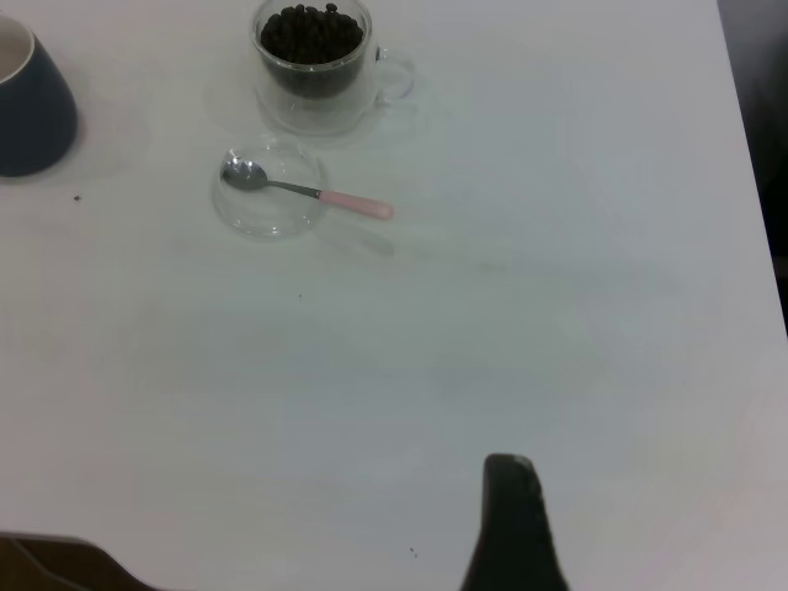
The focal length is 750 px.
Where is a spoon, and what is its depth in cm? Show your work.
Location: (244, 175)
Endpoints: (223, 168), (384, 219)
Size in pixels = √((384 − 223)² + (219 − 168)²) = 169 px
True size ≈ 12.9 cm
Distance from the camera = focal length × true size ÷ size in pixels = 750 × 12.9 ÷ 169 = 57.2 cm
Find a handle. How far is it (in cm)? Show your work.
Location: (365, 206)
Endpoints: (319, 195), (392, 213)
Size in pixels = √((392 − 319)² + (213 − 195)²) = 75 px
True size ≈ 5.6 cm
Distance from the camera = focal length × true size ÷ size in pixels = 750 × 5.6 ÷ 75 = 56.0 cm
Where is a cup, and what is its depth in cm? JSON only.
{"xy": [318, 99], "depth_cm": 56.8}
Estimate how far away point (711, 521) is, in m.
0.45
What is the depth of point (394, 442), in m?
0.47
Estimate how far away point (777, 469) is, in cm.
46.9
